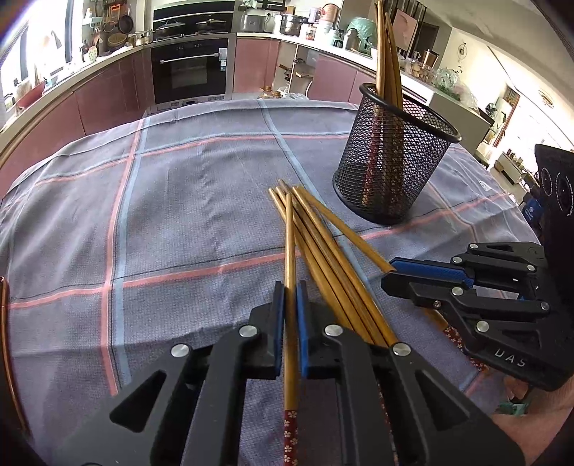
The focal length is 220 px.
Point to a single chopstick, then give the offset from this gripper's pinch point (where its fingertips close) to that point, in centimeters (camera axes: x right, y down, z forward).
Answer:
(289, 251), offset (0.0, -2.2, 0.8)

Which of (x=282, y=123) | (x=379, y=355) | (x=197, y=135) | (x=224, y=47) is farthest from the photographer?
(x=224, y=47)

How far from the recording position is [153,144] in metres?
0.200

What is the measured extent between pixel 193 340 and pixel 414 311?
146 millimetres

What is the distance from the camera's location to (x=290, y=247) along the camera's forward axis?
14.1 cm

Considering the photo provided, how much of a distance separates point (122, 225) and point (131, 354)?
0.097 metres

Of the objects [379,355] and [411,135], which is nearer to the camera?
[379,355]

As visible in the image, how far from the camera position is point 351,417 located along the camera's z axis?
0.134 feet

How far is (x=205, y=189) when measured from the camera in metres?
0.170

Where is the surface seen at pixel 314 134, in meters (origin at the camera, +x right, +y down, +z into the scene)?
(0.031, -0.122, 0.256)

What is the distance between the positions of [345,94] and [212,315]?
1111 millimetres

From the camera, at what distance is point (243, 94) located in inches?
77.85

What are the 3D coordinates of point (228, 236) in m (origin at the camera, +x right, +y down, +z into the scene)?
(-0.041, 0.003, 0.148)

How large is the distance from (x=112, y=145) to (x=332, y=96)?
111.6cm

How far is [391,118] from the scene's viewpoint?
11.9 cm

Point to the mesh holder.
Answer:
(391,161)

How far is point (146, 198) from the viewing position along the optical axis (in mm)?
154

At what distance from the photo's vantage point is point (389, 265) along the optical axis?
131 mm

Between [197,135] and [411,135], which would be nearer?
[411,135]

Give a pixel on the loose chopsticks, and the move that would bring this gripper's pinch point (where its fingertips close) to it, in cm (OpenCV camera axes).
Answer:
(323, 233), offset (2.5, -3.4, 2.8)

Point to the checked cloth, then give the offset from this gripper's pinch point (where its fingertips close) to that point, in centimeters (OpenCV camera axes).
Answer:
(161,215), offset (-9.6, -4.7, 1.7)
